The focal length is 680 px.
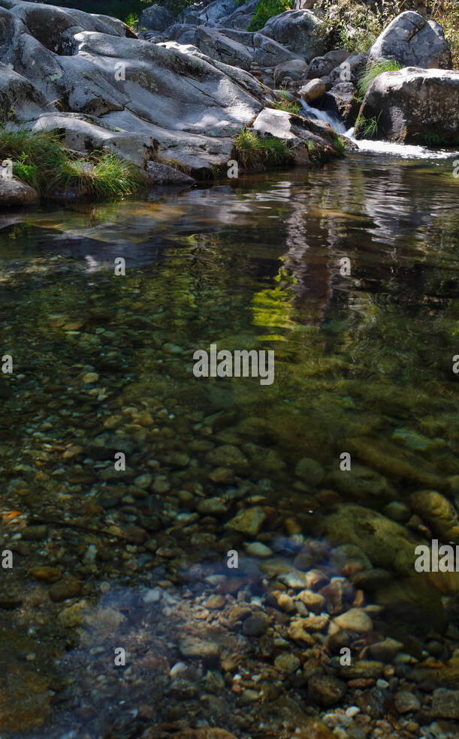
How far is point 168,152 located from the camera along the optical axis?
11.6 metres

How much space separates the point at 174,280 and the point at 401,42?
16110 mm

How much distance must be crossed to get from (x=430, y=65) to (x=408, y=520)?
18879 mm

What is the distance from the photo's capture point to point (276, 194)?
10.3m

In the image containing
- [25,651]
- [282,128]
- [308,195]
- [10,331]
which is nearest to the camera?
[25,651]

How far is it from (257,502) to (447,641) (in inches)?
36.9

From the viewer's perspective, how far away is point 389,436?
328 cm

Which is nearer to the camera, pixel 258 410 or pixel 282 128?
pixel 258 410

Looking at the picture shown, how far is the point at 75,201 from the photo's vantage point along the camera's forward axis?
388 inches

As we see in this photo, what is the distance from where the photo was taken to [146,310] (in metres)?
5.04

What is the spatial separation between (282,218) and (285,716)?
722 centimetres

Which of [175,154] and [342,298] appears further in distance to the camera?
[175,154]

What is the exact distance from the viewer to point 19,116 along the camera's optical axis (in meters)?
10.8

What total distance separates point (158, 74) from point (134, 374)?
455 inches

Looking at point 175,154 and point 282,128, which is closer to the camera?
point 175,154

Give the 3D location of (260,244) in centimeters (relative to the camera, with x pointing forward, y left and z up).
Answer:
(713, -32, 130)

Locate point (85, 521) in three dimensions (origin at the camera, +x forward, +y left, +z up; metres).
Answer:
(2.61, 0.56, -0.59)

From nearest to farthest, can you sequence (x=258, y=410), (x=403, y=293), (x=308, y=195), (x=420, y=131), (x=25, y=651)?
(x=25, y=651)
(x=258, y=410)
(x=403, y=293)
(x=308, y=195)
(x=420, y=131)

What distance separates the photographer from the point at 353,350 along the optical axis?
4282mm

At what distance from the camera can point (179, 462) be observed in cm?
303

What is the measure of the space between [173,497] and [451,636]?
1.19 metres

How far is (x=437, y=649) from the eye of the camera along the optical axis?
2087mm

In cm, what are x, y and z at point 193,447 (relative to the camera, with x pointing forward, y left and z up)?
(316, 17, -37)
